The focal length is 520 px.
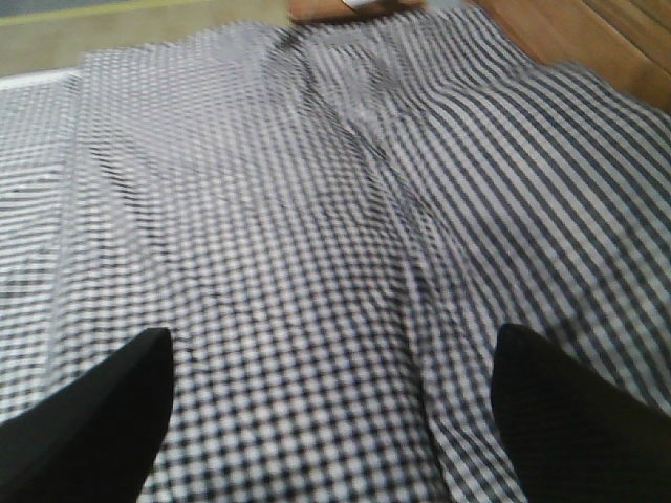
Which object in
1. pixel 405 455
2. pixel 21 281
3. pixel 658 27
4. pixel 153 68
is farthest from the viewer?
pixel 153 68

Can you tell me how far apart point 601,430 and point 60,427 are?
7.9 centimetres

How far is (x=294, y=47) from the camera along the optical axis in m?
1.264

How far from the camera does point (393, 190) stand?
37.13 inches

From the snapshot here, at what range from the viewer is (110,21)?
103.46 inches

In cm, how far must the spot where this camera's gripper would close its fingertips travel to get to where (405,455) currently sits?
52.3

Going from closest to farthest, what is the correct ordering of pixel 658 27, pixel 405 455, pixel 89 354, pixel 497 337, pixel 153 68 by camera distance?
pixel 497 337 → pixel 405 455 → pixel 89 354 → pixel 658 27 → pixel 153 68

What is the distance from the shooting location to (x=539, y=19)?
1.146 m

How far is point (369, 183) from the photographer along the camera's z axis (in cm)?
92.3

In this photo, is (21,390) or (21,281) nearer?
(21,390)

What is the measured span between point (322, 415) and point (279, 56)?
2.772ft

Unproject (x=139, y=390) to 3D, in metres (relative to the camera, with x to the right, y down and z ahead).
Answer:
(-0.034, 0.027, 0.091)

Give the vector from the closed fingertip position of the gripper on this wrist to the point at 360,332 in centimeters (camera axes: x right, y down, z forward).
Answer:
(3.5, 9.7, 56.5)

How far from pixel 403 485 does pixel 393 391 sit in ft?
0.350

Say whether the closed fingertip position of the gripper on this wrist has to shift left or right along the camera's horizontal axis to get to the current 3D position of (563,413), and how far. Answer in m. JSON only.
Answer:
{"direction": "right", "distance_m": 0.038}

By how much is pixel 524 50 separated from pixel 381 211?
24.92 inches

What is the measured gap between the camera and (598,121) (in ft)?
2.568

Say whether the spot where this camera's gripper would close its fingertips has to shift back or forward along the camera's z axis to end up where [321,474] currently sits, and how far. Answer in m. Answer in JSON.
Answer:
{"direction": "forward", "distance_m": 0.450}

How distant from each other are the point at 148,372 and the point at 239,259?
69.4 centimetres

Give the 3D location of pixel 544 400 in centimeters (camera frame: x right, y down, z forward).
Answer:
(3.7, 2.9, 9.2)

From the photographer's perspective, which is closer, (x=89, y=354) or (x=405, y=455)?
(x=405, y=455)

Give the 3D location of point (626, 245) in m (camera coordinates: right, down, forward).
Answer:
(0.368, 0.011, 0.655)

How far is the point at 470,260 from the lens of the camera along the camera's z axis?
31.12 inches

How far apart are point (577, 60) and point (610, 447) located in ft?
3.603

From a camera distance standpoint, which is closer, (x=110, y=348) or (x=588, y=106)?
(x=110, y=348)

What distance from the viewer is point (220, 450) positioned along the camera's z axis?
1.956 ft

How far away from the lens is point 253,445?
593 mm
